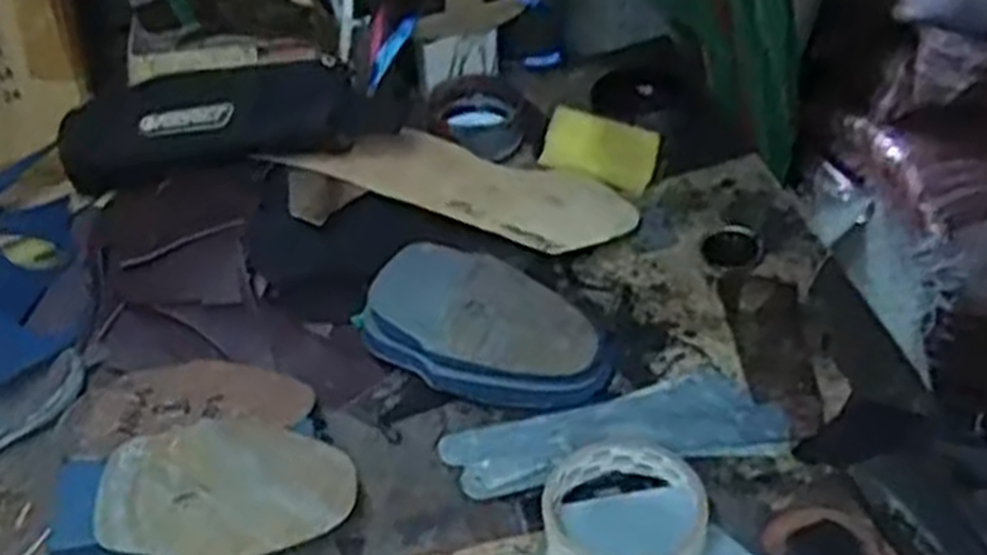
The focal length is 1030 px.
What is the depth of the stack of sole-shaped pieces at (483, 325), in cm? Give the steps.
Endpoints: (379, 270), (600, 392)
Actual size ≈ 16.4 cm
Size in pixels = sqrt((600 - 379)^2 + (392 - 270)^2) = 252 px
Depth = focal length * actual size / size in pixels = 1030 * 16.4 / 252 = 67.0 cm
